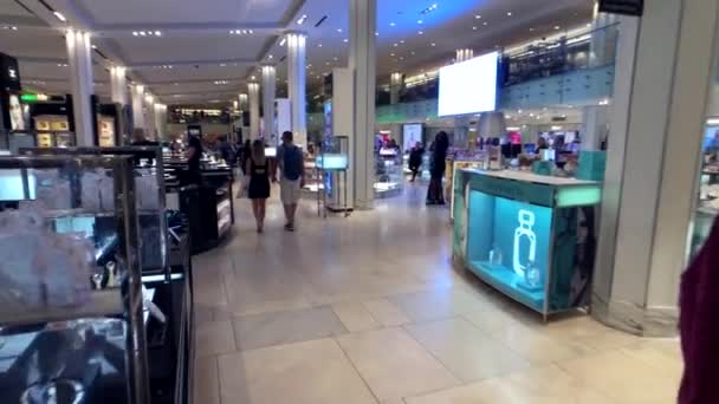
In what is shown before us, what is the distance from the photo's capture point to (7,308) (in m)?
0.92

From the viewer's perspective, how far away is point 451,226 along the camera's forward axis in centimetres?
729

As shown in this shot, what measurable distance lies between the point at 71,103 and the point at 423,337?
14.1m

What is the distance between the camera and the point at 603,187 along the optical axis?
3543 millimetres

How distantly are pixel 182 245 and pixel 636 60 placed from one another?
3.57 m

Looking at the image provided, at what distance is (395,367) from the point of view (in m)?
2.82

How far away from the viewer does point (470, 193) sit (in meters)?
4.78

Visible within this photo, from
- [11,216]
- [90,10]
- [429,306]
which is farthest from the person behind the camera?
[90,10]

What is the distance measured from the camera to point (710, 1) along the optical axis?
287 centimetres

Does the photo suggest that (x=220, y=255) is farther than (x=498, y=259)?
Yes

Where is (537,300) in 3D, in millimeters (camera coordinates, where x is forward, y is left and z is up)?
(3559, -1503, -834)

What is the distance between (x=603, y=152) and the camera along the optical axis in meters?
3.68

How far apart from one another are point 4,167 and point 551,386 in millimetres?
2859

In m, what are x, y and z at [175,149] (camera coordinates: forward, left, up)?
(15.91, 6.95, 1.99)

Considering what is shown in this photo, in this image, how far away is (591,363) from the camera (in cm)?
287

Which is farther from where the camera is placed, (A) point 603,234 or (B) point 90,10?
(B) point 90,10

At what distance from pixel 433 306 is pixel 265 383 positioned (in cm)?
175

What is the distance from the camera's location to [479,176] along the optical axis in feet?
14.9

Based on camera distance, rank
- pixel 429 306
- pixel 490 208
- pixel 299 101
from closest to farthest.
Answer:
1. pixel 429 306
2. pixel 490 208
3. pixel 299 101

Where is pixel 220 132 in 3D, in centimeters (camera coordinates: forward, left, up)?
(4850, 1599, 796)

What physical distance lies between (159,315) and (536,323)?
296 cm

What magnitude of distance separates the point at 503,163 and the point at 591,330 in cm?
258

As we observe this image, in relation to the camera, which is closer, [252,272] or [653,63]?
[653,63]
